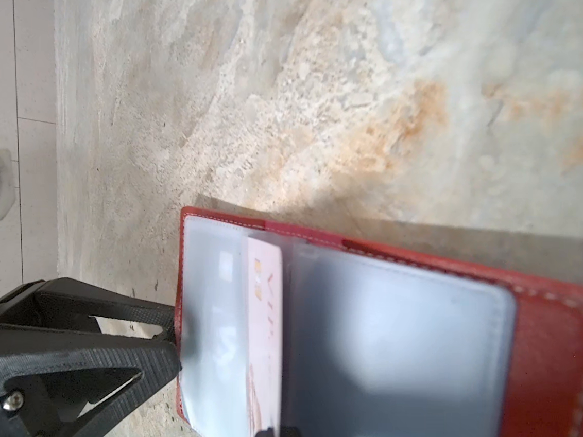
Could you work out the distance between point (108,237) and point (557,180)? Measure in m. Format: JSON Answer: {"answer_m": 0.32}
How far does point (108,237) lie from the point of view of this shot? Measure in m. Format: JSON Answer: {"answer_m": 0.30}
Point (53,297) — depth? Measure in m. Format: JSON Answer: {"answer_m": 0.18}
Estimate, in the real 3D scene, the distance from point (269,155) to point (285,204). Measure in m. Format: JSON Answer: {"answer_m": 0.02}
